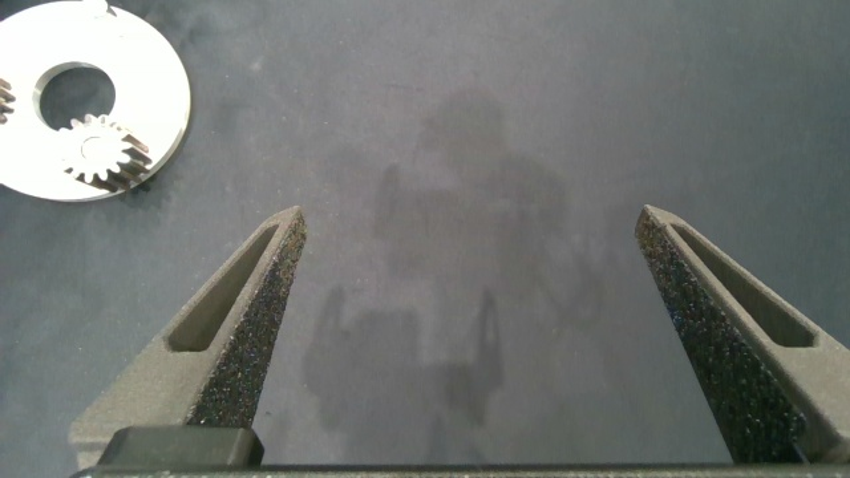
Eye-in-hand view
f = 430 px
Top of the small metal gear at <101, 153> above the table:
4 cm
